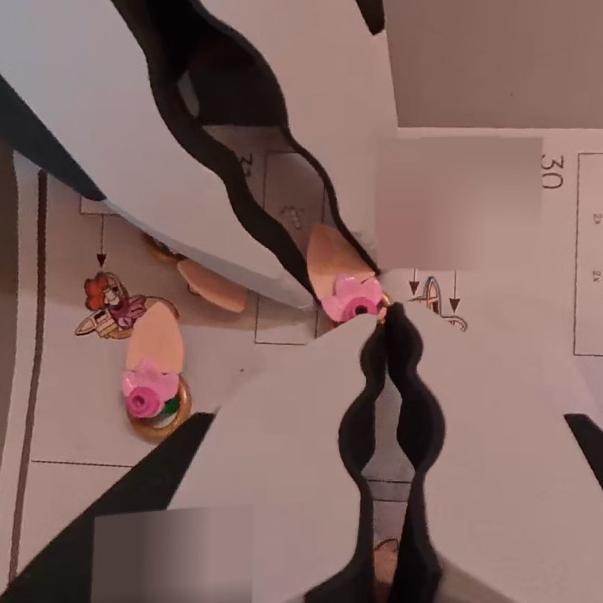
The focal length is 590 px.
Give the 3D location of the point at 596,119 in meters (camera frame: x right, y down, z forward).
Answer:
(0.081, -0.049, 0.155)

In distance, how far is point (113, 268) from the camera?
18.0 centimetres

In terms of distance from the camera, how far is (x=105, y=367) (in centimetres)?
17.4

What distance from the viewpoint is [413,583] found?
0.137 meters

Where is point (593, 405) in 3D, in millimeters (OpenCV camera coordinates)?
(76, 27, 140)

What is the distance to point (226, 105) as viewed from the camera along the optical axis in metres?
0.182

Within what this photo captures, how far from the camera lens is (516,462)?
0.080 metres

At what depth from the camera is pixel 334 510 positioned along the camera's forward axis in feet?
0.249

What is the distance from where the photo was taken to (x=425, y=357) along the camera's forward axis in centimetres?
10.5

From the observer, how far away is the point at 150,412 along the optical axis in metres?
0.155

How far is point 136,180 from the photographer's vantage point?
0.136 m
